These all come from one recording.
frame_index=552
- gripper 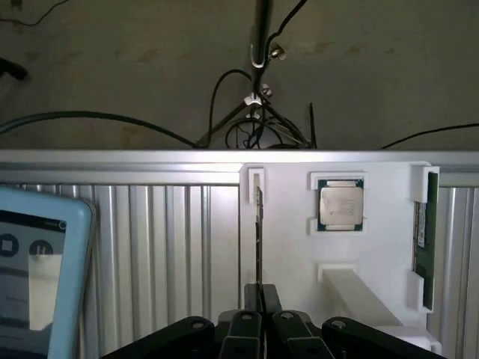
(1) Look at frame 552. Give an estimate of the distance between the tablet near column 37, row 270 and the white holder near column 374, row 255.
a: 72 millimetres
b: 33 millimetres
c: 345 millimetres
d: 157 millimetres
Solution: c
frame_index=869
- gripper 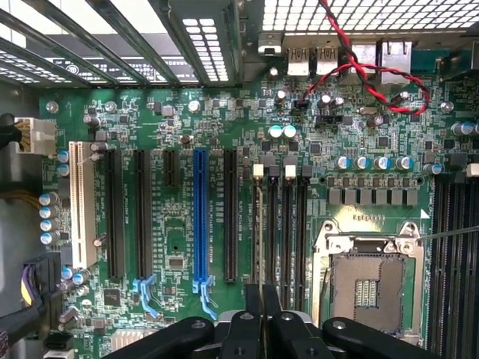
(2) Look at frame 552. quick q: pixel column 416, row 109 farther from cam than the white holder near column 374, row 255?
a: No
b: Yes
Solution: b
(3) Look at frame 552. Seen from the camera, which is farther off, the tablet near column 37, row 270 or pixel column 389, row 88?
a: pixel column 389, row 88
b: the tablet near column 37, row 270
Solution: a
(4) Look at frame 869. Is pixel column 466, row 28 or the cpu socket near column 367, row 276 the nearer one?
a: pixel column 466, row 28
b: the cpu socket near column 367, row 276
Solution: a
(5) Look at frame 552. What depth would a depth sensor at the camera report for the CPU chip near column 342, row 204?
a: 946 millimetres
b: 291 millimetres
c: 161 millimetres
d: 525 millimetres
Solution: b
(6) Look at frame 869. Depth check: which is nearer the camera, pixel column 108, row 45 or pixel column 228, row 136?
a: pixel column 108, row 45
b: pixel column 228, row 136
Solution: a
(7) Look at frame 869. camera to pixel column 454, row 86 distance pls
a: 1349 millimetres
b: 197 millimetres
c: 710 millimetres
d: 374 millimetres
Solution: b
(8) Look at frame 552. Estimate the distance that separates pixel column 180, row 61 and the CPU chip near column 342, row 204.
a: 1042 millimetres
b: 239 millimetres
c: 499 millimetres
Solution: a
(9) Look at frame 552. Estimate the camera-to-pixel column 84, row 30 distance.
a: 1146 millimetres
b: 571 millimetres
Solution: a
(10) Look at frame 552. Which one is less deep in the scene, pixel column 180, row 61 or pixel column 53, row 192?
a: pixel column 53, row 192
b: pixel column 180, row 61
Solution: a
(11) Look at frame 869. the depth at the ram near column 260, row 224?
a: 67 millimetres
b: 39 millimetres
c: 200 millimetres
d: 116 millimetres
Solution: c
